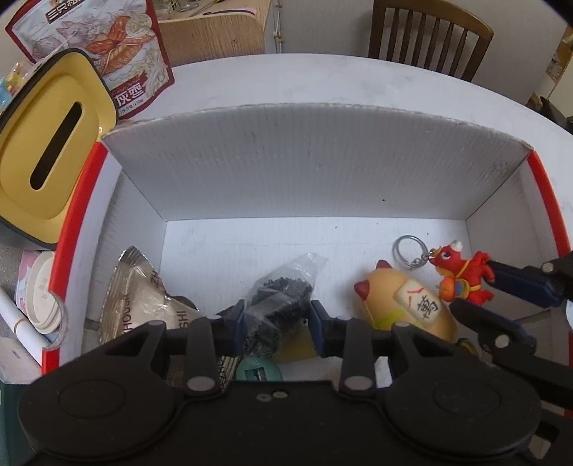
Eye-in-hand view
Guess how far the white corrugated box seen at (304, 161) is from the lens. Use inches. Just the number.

6.2

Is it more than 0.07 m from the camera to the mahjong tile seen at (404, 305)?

Yes

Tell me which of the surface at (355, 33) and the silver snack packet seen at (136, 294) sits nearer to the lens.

silver snack packet seen at (136, 294)

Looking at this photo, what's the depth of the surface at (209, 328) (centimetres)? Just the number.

9.3

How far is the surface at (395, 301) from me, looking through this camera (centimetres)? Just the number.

14.5

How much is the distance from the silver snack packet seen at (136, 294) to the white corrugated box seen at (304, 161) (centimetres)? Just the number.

13.0

